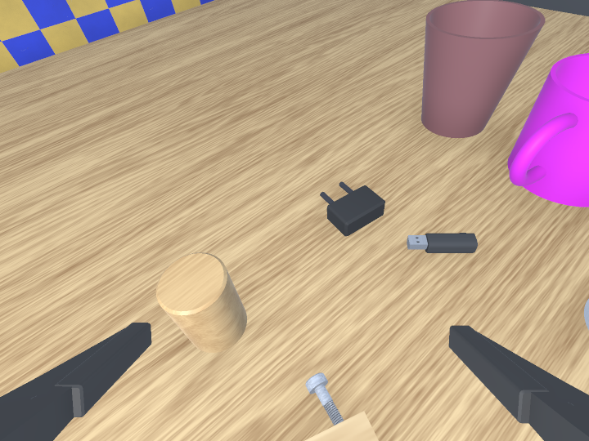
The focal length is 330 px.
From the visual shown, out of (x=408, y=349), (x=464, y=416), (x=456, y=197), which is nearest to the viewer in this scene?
(x=464, y=416)

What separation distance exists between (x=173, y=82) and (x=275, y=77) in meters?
0.140

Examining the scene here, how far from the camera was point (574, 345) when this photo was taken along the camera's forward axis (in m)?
0.183

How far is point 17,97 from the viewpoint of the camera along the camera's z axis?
46.3 centimetres

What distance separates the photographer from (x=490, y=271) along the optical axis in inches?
8.54

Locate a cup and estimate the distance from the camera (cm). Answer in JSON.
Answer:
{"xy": [472, 62], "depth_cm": 25.1}

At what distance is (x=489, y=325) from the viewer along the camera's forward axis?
19.4 cm

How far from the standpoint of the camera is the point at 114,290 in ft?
0.774

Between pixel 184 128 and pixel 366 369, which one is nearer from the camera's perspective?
pixel 366 369

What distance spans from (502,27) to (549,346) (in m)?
0.259

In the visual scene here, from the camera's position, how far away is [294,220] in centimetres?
26.3

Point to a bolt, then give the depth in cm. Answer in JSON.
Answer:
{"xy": [324, 396], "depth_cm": 17.0}

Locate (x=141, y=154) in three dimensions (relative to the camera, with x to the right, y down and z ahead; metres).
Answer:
(-0.157, -0.068, 0.343)

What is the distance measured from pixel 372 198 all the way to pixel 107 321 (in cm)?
20.1

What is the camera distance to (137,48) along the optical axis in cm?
54.1

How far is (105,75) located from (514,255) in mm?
546

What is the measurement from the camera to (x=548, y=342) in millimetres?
185

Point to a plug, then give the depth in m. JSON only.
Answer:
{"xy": [443, 242], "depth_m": 0.222}

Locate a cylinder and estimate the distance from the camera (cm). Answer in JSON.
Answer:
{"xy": [203, 301], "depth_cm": 16.3}

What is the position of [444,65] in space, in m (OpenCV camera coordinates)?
(0.119, -0.123, 0.265)

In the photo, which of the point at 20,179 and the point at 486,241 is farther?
the point at 20,179

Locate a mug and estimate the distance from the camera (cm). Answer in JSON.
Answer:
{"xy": [566, 149], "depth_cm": 22.3}
